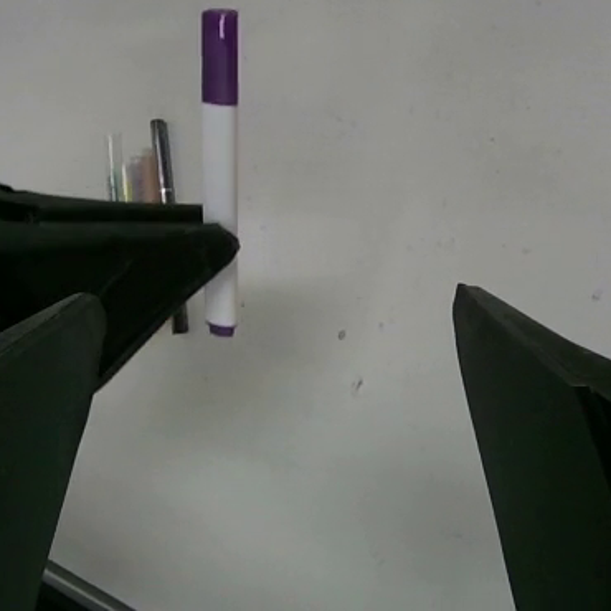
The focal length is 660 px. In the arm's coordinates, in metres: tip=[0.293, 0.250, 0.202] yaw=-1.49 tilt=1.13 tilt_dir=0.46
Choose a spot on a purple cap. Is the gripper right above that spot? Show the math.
Purple cap: at (218, 20)
Where the gripper would land: (533, 299)
Gap right in the picture ~ -0.044 m
Gap up in the picture ~ 0.088 m
Picture right, in the arm's axes = (cos(yaw), sin(yaw)) = (cos(-1.49), sin(-1.49)) = (0.081, -0.997)
Picture up, in the arm's axes = (-sin(yaw), cos(yaw)) = (0.997, 0.081)
Move = gap right * picture right + gap up * picture up = -0.044 * (0.081, -0.997) + 0.088 * (0.997, 0.081) = (0.084, 0.051) m
New position = tip + move = (0.293, 0.250) + (0.084, 0.051) = (0.377, 0.301) m
Length of the move = sqrt(0.084**2 + 0.051**2) = 0.098 m
Lined up (within 0.02 m)? 0.098 >= 0.02, so no
